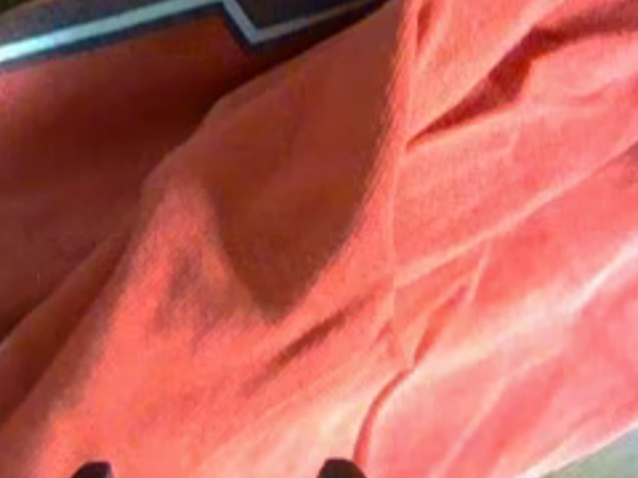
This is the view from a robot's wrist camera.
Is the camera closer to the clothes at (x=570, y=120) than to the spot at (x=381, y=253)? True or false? False.
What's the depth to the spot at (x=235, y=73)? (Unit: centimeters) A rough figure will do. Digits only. 16
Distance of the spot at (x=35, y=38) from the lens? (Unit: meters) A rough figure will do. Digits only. 0.15
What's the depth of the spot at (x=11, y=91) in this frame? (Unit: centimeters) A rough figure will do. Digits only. 15
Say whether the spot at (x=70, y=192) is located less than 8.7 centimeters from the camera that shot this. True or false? False.
